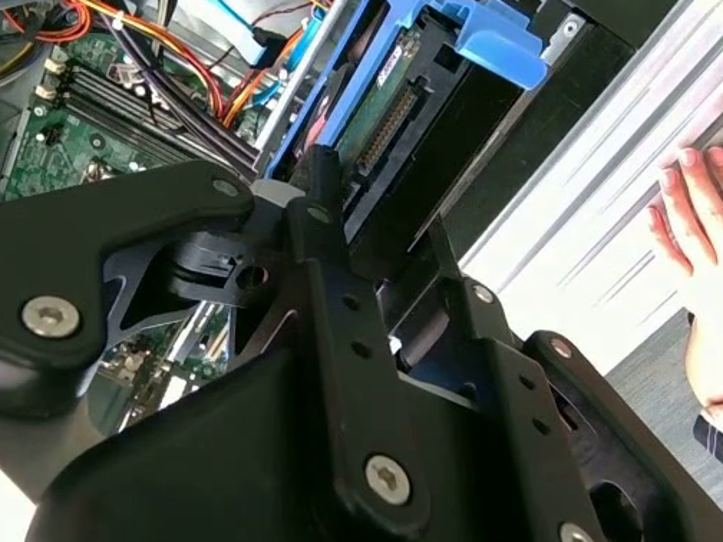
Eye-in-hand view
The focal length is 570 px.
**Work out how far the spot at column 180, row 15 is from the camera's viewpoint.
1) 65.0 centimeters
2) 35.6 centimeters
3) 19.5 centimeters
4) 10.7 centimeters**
2

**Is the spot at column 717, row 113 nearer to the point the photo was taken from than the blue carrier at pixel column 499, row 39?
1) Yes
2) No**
2

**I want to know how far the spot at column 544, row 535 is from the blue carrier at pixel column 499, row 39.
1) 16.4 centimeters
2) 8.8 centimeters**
2

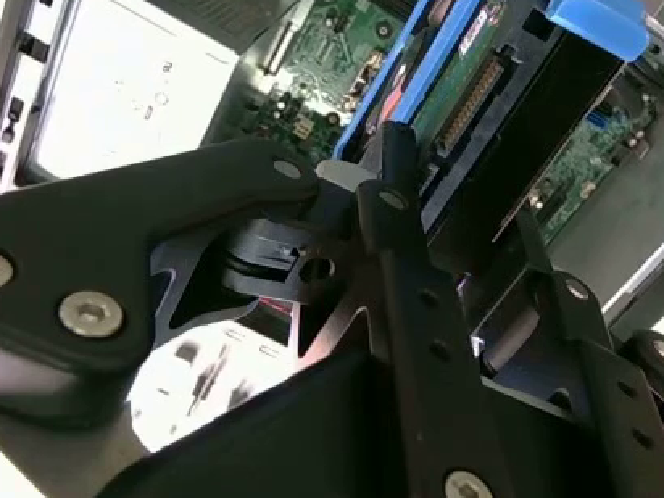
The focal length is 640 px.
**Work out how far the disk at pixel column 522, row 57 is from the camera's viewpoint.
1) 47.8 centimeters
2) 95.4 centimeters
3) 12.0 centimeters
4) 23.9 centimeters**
3

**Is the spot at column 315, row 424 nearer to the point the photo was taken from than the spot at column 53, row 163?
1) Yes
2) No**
1

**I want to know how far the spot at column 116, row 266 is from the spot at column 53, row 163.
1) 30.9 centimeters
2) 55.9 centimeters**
1

